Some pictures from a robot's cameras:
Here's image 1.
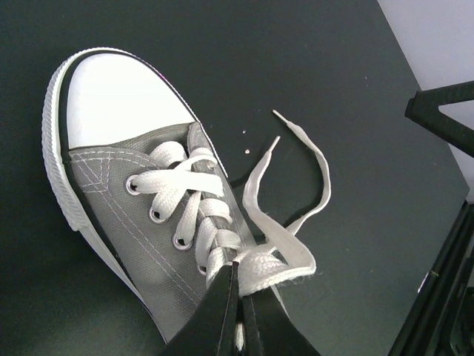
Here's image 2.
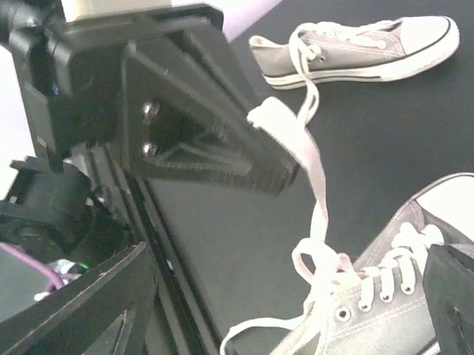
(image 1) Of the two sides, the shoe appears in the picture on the left.
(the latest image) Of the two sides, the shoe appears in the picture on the right.
